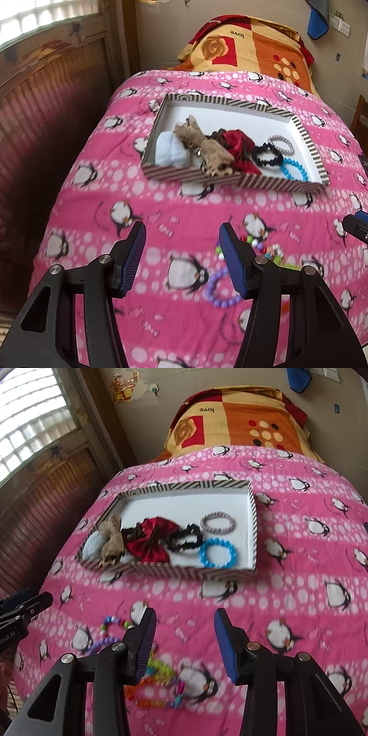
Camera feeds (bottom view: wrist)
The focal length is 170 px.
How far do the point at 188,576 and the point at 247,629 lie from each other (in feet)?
0.36

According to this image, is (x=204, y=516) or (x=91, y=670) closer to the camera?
(x=91, y=670)

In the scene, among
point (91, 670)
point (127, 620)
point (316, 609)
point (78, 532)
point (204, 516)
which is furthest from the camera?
point (78, 532)

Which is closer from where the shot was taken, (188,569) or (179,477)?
(188,569)

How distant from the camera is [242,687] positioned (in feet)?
0.47

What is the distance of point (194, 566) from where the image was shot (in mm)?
220

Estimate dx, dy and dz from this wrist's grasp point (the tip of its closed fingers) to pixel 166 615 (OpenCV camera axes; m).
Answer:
(-0.023, 0.036, 0.099)

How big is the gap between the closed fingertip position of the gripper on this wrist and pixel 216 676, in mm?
105

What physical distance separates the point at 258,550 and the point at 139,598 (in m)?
0.20

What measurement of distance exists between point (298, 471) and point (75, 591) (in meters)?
0.60

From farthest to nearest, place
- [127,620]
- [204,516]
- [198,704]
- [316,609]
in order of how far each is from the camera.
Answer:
1. [204,516]
2. [127,620]
3. [316,609]
4. [198,704]

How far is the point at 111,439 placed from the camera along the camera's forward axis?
650 mm

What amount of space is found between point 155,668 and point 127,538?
0.22m

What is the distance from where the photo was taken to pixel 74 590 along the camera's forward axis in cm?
29.4

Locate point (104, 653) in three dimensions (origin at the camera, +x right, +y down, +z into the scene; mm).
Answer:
(-37, 46, 65)

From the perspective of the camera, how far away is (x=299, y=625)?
170mm

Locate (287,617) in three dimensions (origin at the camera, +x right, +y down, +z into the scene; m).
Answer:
(0.133, 0.080, 0.182)

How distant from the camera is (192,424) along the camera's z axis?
0.50 metres

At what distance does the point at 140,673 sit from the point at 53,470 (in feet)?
2.19

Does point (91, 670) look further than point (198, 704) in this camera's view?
No

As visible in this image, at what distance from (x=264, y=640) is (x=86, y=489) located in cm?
75.6

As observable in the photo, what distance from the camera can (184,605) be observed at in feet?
0.75

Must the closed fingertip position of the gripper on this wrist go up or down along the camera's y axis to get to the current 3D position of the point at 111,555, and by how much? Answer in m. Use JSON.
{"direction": "up", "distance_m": 0.045}

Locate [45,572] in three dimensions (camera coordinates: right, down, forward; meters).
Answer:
(-0.463, 0.055, 0.448)

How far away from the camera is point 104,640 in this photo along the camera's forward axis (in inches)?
7.98

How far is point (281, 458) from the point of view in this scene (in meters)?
0.39

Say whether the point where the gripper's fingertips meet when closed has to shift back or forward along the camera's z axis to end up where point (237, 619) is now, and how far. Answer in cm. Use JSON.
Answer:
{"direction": "forward", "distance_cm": 7.4}
